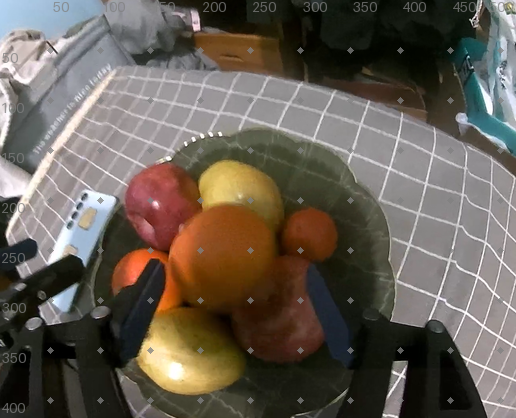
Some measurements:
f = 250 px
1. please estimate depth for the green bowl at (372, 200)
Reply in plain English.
Looks like 6.4 inches.
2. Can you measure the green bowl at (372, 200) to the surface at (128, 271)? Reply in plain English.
It comes to 7.7 inches.
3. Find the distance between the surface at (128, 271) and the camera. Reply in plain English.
Maybe 6.8 inches.
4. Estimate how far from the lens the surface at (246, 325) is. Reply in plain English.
Depth: 5.5 inches.
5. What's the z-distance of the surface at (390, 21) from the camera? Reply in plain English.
Roughly 13.2 inches from the viewpoint.
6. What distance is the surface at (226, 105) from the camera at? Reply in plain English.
Maybe 10.9 inches.
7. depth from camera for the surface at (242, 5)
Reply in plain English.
24.8 inches from the camera.
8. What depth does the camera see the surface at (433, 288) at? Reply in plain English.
It's roughly 6.0 inches from the lens.
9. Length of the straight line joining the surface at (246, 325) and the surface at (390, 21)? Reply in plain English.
I'd say 22.5 inches.
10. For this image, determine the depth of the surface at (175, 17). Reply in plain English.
I'd say 21.1 inches.
